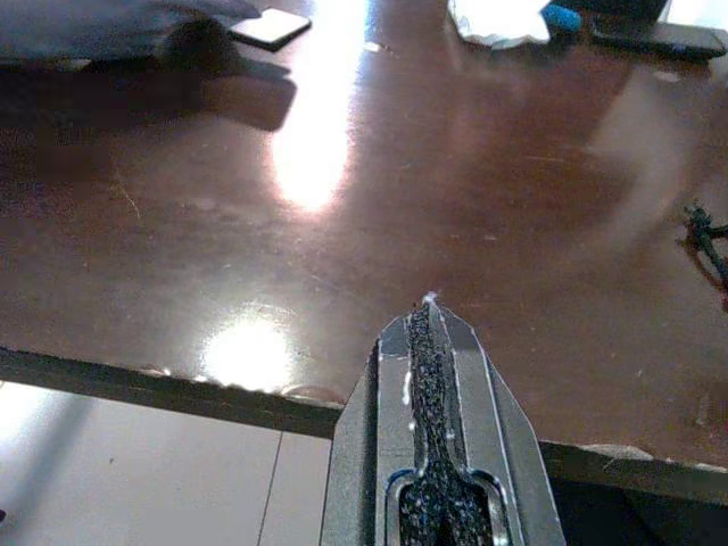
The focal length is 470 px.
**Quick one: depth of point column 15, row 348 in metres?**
about 0.200m

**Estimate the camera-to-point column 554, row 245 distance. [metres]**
about 0.293m

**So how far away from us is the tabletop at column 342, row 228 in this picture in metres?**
about 0.280m

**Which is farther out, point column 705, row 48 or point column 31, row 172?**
point column 705, row 48

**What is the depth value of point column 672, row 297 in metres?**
about 0.272m

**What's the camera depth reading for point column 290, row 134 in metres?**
about 0.347m

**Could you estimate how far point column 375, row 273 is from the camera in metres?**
about 0.257m

